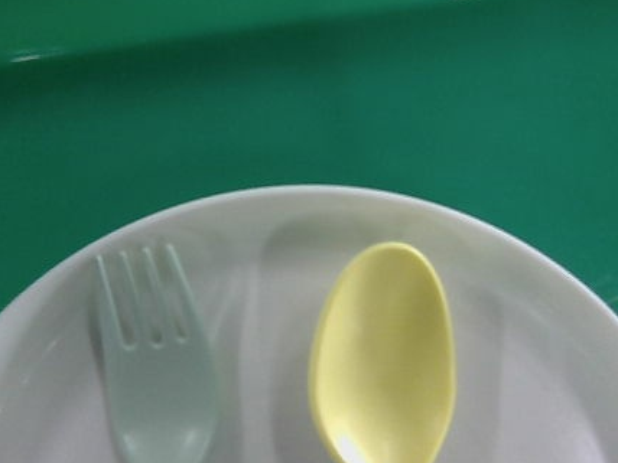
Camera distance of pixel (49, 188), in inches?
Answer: 6.7 inches.
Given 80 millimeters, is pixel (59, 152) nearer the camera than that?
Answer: No.
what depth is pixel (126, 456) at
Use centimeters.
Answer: 16.0 centimeters.
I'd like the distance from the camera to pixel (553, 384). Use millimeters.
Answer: 161 millimeters.
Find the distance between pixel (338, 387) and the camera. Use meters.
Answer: 0.153 meters.
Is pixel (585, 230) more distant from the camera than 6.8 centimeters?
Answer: Yes.
